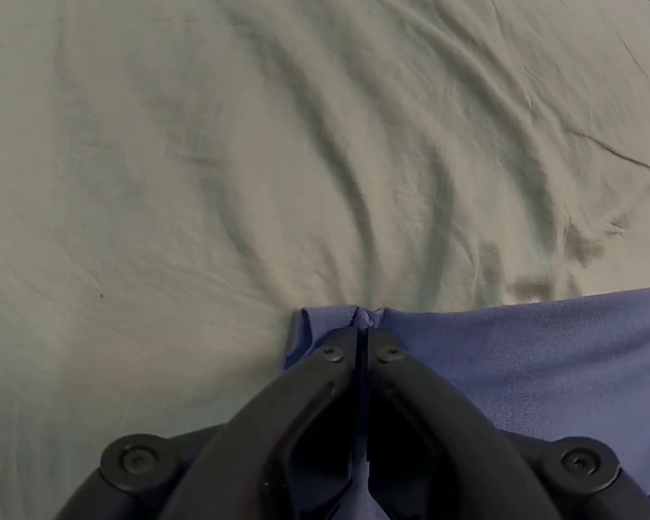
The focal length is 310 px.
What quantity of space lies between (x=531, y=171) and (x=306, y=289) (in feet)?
0.364

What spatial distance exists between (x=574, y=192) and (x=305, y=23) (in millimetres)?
162

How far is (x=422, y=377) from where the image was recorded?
81 mm

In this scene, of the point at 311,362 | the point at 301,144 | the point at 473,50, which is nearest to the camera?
the point at 311,362

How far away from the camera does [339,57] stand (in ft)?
0.405

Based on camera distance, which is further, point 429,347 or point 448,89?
point 448,89

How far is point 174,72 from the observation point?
4.60 inches

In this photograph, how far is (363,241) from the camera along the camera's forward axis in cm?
10.6

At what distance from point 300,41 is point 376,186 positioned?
0.085 meters

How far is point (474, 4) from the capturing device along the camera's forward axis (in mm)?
147

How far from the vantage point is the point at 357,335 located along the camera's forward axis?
0.103m

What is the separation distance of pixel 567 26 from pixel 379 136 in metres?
0.241

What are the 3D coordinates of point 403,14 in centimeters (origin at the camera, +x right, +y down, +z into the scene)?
(4.3, -13.9, 13.6)

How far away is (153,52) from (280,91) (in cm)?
7.6

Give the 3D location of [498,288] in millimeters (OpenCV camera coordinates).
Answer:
(63, 13, 104)

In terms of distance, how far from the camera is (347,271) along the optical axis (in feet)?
0.338

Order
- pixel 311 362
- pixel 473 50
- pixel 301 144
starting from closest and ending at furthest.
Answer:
pixel 311 362, pixel 301 144, pixel 473 50

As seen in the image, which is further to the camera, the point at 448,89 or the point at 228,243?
the point at 448,89

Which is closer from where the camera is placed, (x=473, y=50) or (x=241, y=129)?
(x=241, y=129)

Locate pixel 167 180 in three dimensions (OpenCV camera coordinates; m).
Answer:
(-0.060, -0.027, 0.106)

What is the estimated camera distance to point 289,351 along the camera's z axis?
0.097m

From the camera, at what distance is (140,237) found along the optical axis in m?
0.101

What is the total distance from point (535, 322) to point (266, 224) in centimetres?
10.8
